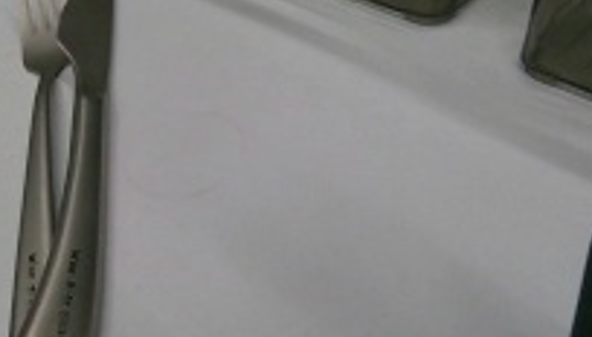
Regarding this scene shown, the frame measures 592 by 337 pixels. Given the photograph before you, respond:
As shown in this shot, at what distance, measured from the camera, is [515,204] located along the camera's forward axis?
177 millimetres

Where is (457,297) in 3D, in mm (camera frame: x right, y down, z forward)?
(38, 31, 158)

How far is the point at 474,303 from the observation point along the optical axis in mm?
157

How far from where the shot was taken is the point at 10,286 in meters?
0.166

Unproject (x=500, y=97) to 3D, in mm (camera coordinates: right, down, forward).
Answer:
(62, -22, 206)

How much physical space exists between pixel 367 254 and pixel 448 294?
22 millimetres

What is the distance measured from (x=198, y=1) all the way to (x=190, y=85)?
0.176 ft

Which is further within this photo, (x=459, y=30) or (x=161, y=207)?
(x=459, y=30)

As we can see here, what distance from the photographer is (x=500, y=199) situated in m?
0.179

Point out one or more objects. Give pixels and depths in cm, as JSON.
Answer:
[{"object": "steel knife", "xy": [79, 187], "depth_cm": 18.5}]

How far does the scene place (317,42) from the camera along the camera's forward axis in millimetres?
233

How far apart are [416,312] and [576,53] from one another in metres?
0.098

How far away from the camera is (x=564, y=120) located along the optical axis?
0.198 metres

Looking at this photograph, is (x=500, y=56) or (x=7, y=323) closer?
(x=7, y=323)

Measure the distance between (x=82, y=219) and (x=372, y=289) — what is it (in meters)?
0.084

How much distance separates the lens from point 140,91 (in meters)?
0.221

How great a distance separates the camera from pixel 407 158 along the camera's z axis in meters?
0.191

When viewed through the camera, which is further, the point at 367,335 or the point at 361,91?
the point at 361,91
